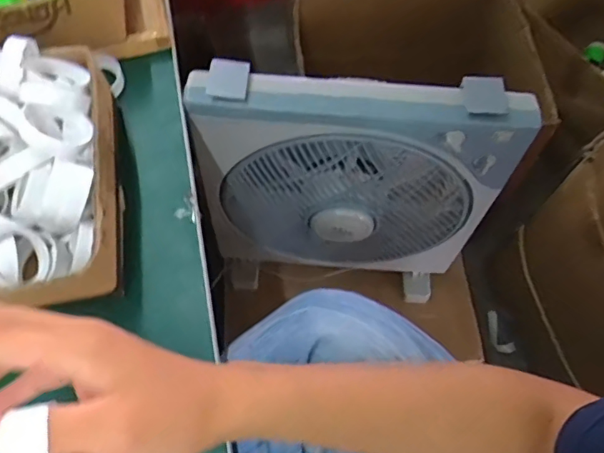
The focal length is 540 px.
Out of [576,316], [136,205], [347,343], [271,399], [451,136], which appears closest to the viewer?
[271,399]

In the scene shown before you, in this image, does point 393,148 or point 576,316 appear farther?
point 576,316

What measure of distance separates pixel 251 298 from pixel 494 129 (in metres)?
0.50

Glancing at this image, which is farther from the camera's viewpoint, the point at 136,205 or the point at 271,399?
the point at 136,205

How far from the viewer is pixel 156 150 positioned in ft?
1.70

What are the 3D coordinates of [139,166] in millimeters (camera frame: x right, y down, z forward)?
(-156, -57, 511)

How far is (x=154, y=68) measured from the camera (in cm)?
55.7

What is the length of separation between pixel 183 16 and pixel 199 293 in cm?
93.3

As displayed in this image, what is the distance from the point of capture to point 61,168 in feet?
1.34

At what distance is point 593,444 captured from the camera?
1.094 ft

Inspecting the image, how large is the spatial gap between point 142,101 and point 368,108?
0.761ft

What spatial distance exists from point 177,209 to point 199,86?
0.469 feet

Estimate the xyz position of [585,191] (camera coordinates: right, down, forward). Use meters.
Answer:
(0.411, -0.050, 0.782)

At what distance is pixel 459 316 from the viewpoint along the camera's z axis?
86.9cm

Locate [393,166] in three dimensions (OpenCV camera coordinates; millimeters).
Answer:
(105, -68, 613)

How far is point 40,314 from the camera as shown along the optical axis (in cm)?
27.8

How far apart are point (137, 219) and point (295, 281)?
0.44m

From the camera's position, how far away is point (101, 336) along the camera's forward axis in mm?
280

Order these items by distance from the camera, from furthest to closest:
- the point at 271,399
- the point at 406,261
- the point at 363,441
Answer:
1. the point at 406,261
2. the point at 363,441
3. the point at 271,399

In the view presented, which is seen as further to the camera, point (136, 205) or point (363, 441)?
point (136, 205)

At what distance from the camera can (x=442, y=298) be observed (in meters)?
0.87

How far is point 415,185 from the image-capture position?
64.3cm

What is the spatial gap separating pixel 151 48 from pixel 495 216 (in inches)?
30.39
